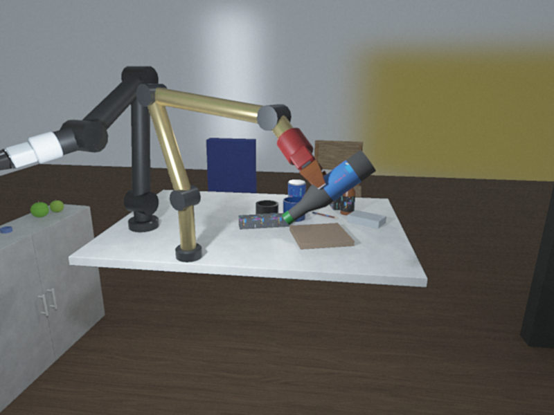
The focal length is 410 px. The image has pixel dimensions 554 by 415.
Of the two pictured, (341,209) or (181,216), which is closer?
(181,216)

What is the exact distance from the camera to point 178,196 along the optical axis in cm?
116.2

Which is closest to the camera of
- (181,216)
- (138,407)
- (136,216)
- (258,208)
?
(181,216)

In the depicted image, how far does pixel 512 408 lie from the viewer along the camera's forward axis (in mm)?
1808

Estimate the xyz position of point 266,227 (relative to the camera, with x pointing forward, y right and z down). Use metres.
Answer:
(1.500, -0.037, 0.073)

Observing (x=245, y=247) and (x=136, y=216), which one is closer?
(x=245, y=247)

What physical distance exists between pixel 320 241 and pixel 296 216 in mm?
415

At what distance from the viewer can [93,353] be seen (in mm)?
2141

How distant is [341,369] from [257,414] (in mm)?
502

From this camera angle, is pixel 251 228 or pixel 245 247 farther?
pixel 251 228

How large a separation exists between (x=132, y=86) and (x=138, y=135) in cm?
17.1

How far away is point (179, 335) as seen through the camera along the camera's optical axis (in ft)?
7.508

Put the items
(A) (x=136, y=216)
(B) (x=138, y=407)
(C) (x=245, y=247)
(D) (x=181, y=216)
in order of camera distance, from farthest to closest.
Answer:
1. (B) (x=138, y=407)
2. (A) (x=136, y=216)
3. (C) (x=245, y=247)
4. (D) (x=181, y=216)

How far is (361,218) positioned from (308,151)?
67.4 cm

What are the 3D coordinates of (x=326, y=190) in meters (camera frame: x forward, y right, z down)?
(0.905, 0.110, -0.038)

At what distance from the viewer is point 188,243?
47.88 inches

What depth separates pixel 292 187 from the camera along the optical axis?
1.686m

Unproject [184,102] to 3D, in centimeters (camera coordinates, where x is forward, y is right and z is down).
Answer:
(109.5, -24.8, -28.3)

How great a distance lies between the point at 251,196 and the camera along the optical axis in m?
1.895

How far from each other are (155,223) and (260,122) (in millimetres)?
658

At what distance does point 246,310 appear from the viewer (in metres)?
2.542

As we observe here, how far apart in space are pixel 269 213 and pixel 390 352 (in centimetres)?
113.3

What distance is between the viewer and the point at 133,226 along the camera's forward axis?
1442 millimetres
